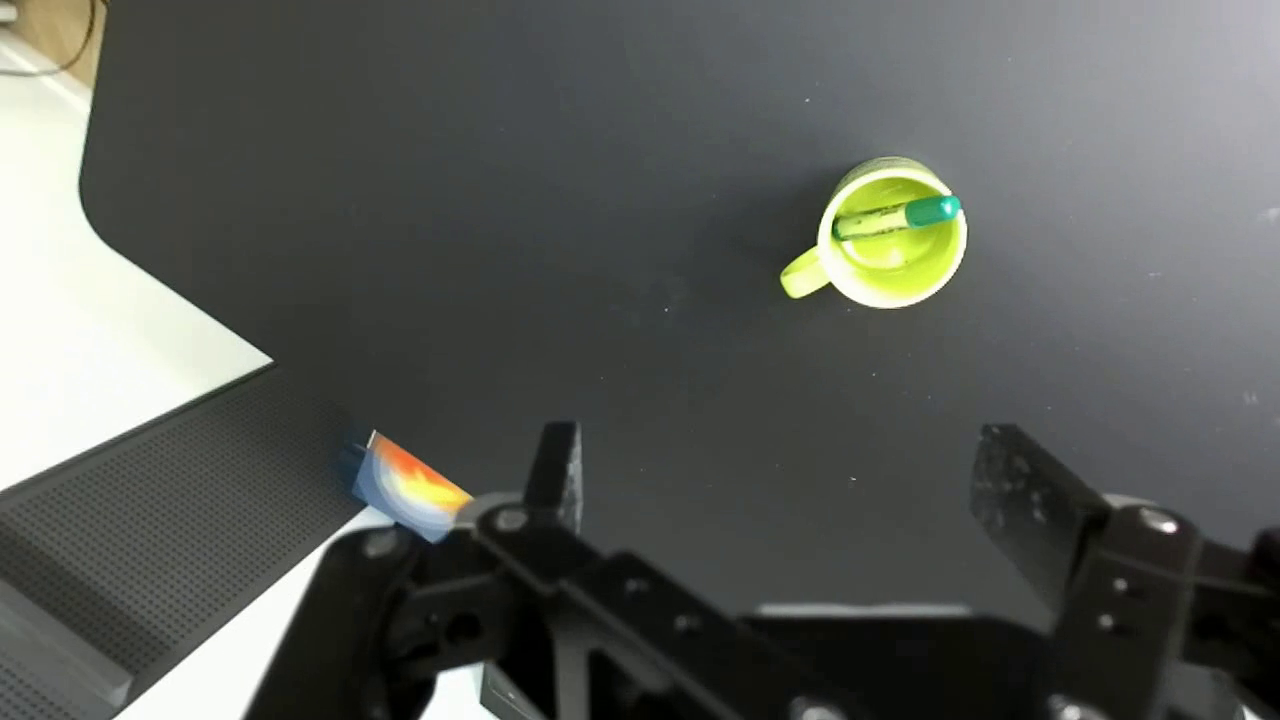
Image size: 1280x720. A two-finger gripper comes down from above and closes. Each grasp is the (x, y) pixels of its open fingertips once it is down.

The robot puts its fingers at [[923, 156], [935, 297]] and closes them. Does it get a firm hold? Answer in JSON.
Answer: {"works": true}

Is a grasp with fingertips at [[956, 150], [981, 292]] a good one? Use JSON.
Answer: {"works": false, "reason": "slips"}

